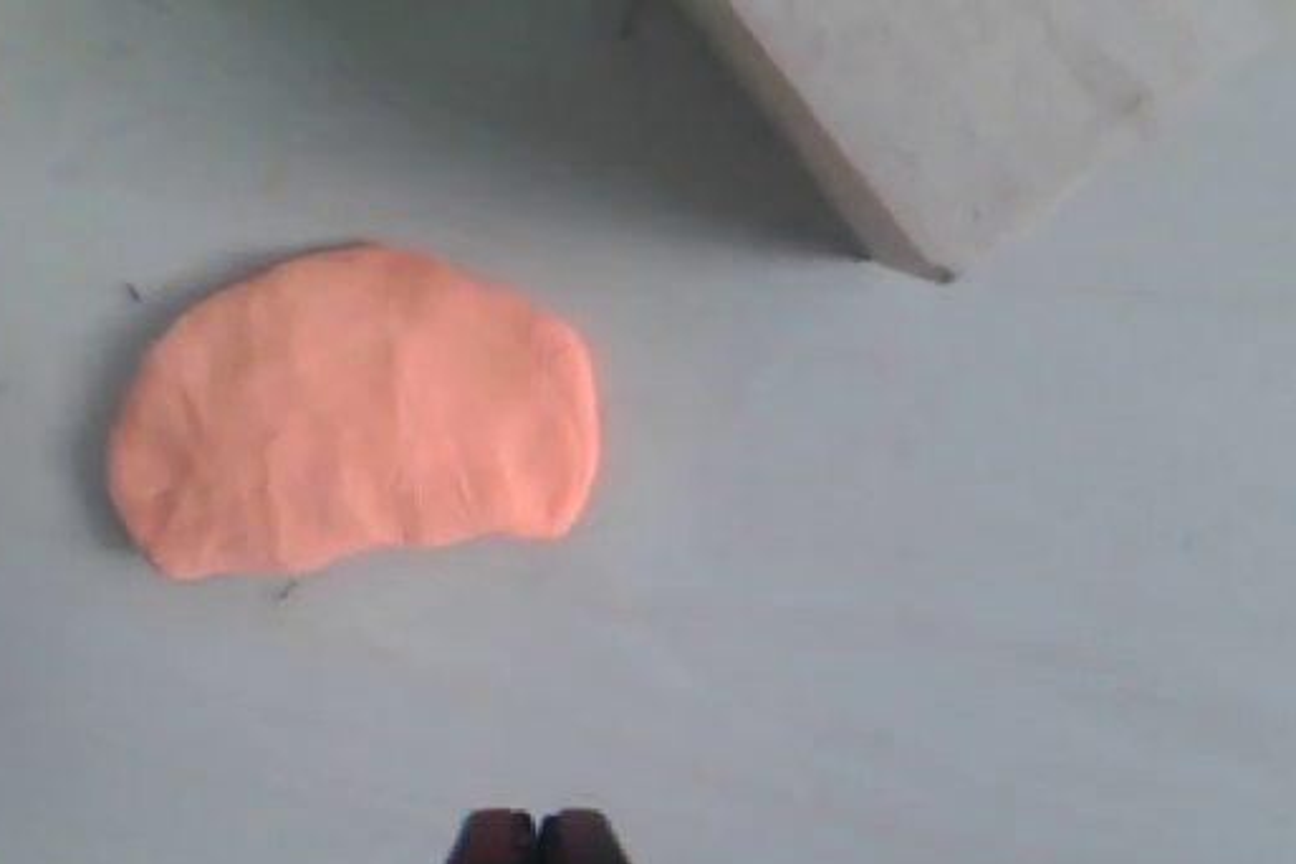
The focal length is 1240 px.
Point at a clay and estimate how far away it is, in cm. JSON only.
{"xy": [365, 397], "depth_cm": 18.2}
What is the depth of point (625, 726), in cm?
20.0
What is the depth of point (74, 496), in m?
0.207
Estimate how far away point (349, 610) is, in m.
0.204
